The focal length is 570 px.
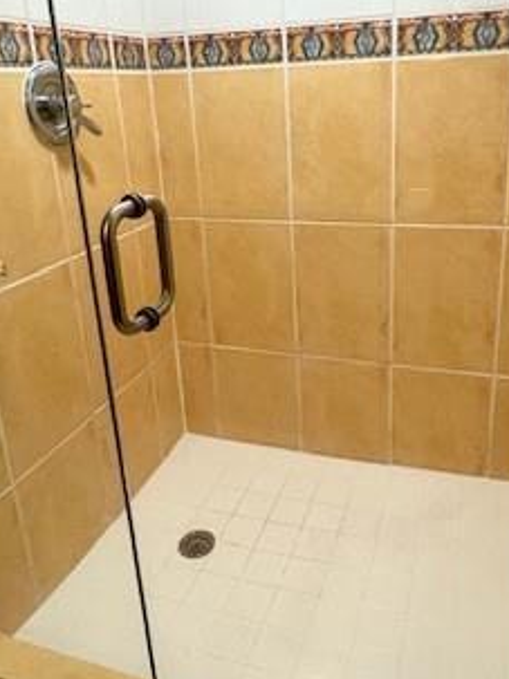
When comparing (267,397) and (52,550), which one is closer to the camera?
(52,550)

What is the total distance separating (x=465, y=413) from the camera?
1497 mm

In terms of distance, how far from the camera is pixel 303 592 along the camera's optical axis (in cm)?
132

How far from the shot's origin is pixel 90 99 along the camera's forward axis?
1260mm

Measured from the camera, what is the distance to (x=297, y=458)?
1.73 metres

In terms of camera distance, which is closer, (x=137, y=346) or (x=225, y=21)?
(x=225, y=21)

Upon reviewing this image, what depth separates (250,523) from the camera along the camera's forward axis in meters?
1.52

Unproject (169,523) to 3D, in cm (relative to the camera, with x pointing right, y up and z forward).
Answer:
(-21, -46, 155)

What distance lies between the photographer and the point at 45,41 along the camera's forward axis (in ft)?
3.63

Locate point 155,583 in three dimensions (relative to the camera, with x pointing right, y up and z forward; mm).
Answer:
(-217, -538, 1384)

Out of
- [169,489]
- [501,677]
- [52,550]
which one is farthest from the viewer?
[169,489]

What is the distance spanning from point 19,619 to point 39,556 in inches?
4.7

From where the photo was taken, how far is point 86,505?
4.76ft

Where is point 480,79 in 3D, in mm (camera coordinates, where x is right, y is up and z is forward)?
(501, 578, 1155)

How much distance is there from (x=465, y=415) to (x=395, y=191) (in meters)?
0.62

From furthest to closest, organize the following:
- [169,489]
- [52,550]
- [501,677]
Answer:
[169,489] → [52,550] → [501,677]

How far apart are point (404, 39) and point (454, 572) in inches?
47.4

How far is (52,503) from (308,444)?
28.3 inches

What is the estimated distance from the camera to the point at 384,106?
1245 millimetres

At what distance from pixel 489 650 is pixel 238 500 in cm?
68

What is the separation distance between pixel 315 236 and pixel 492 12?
0.64 m

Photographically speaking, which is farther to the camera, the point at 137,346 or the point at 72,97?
the point at 137,346

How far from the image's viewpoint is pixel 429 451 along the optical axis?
5.21 ft
